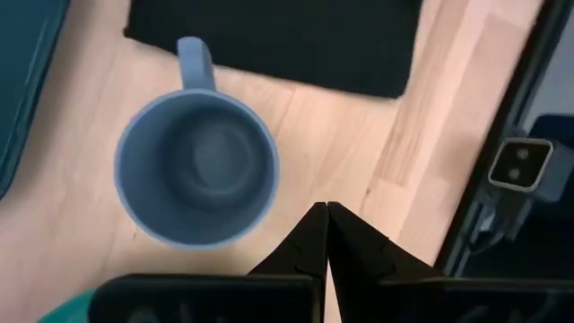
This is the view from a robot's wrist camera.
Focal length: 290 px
Position of the handle w.r.t. the fingertips, camera axes x right, y down, z forward, in millimetres. -> (-61, -73, 49)
How far is the blue-grey mug from the fingertips along the camera's axes (x right, y down, z forward)? Express x, y, z in millimetres as the signed offset from the fingertips to it. -> (-86, -13, 127)
